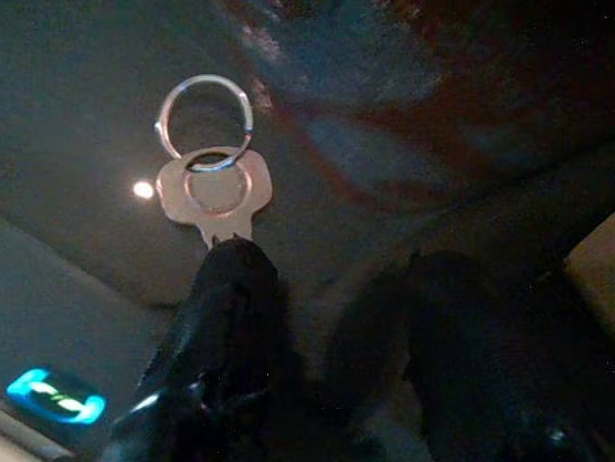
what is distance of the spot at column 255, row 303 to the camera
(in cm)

Approximately 8.4 centimeters.

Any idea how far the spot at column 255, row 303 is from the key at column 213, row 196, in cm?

Approximately 3.8 centimeters.

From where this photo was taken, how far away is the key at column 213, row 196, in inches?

Approximately 4.4 inches.

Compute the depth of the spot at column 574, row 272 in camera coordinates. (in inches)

Approximately 4.6 inches.

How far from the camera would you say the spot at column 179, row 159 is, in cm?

Approximately 11.0 centimeters.

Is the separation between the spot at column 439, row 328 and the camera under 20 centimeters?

Yes.

